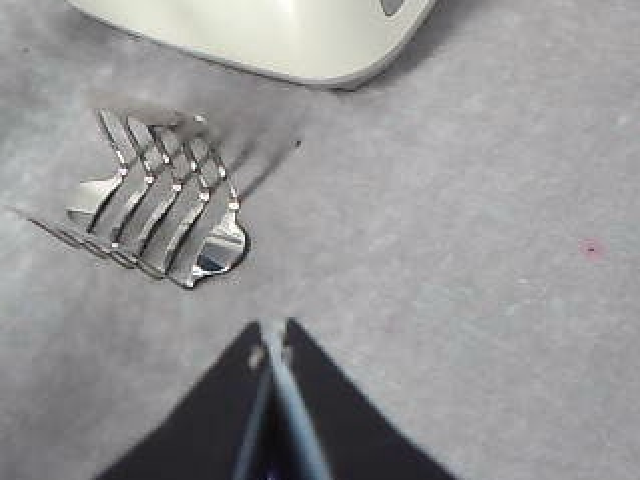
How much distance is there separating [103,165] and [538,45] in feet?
0.804

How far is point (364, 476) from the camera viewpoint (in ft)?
0.290

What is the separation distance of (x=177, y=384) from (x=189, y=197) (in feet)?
0.336

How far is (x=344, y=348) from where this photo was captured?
0.414 meters

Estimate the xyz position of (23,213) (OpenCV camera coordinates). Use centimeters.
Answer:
(-16.8, -1.5, 50.5)

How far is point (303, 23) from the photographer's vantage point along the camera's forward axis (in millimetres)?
424

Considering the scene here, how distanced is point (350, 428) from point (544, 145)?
358mm

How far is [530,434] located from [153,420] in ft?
0.552

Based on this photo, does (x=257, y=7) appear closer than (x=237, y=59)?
Yes

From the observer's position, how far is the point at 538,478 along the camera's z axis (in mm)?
367

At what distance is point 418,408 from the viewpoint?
0.392 meters

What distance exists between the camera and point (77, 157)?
0.515 metres

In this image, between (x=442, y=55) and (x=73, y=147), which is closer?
(x=442, y=55)

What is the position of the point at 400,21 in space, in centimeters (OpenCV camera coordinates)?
(4.0, -11.0, 44.9)

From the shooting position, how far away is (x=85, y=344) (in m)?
0.454

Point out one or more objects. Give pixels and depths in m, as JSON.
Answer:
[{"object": "rack", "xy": [155, 201], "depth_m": 0.483}]

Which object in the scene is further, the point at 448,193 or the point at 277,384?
the point at 448,193

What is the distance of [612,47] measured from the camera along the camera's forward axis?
44.9cm
